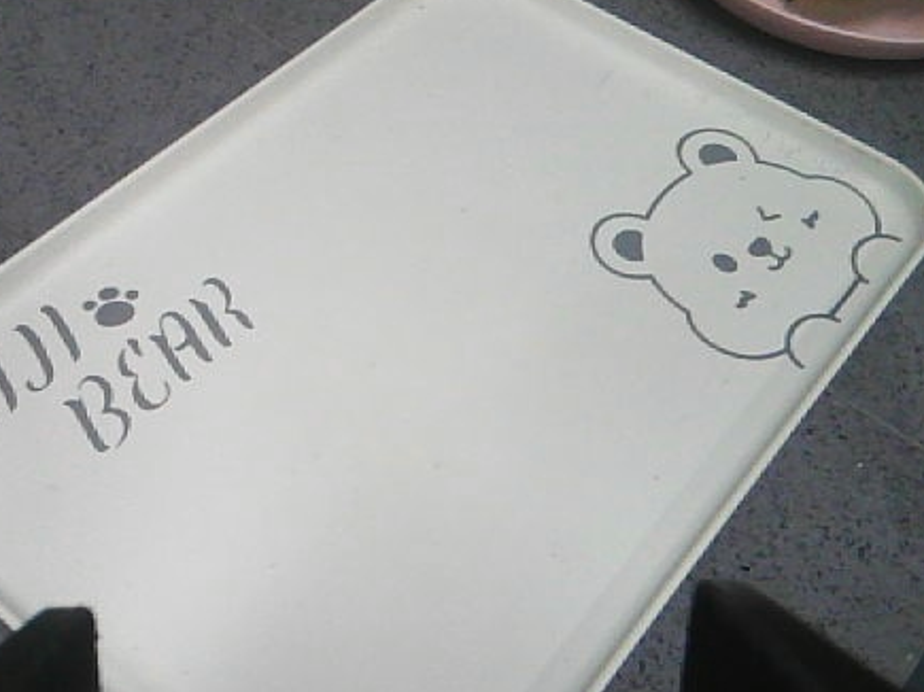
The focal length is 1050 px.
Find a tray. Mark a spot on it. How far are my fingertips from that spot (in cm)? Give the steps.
Where the fingertips would meet: at (387, 660), depth ≈ 12.0 cm
Tray: at (379, 402), depth ≈ 38.6 cm
Forward = object depth − fingertip depth = 38.6 − 12.0 = 26.6 cm
Right of the fingertips ≈ -0.3 cm
Down from the fingertips ≈ -2.9 cm
Straight-line distance = √(forward² + right² + down²) = √(26.6² + (-0.3)² + (-2.9)²) = 26.8 cm
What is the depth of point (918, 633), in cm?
34.8
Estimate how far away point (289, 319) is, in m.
0.41
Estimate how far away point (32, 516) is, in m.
0.36
